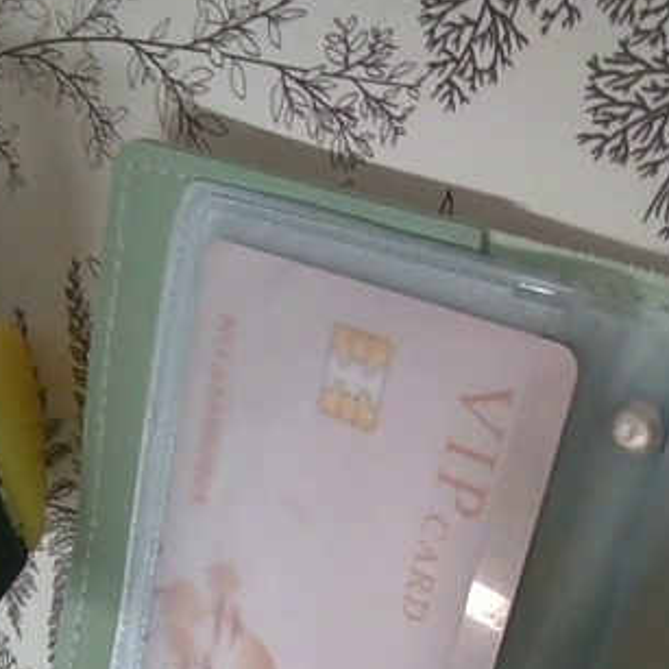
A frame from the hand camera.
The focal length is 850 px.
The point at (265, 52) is 0.0 in above the tabletop.
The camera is 3.7 in above the tabletop.
